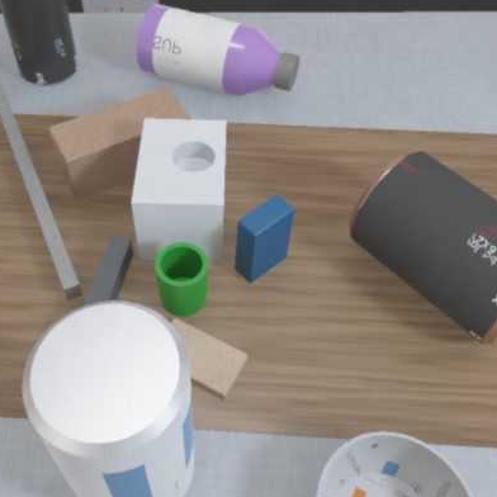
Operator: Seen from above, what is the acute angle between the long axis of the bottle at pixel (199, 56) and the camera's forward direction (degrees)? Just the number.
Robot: 75
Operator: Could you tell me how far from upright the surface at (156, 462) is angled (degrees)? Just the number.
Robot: 0
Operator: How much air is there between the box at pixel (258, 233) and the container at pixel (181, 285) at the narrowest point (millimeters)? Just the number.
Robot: 24
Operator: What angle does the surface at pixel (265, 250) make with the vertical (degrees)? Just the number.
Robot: 0
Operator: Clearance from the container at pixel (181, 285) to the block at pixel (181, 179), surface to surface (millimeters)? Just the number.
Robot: 12
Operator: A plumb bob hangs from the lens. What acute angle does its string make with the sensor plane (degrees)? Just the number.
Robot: 54
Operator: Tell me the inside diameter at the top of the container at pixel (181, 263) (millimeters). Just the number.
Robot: 26
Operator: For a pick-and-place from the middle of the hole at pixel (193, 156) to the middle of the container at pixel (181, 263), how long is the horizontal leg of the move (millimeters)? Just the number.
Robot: 69
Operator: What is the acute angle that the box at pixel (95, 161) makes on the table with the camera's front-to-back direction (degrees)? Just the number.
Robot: 55
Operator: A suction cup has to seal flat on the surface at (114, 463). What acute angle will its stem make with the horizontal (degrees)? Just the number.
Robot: 0
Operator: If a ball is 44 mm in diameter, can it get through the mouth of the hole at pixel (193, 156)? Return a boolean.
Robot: false
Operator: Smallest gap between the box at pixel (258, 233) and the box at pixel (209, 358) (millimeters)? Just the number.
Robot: 50
